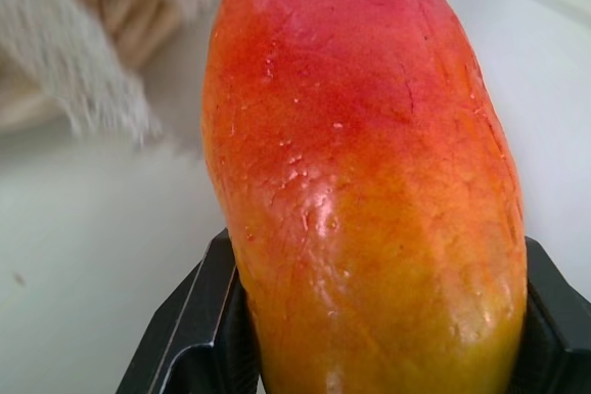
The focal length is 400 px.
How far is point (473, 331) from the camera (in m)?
0.055
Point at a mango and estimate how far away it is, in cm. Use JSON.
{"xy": [368, 198], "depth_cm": 5.5}
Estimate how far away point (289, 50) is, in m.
0.060
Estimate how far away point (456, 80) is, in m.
0.062
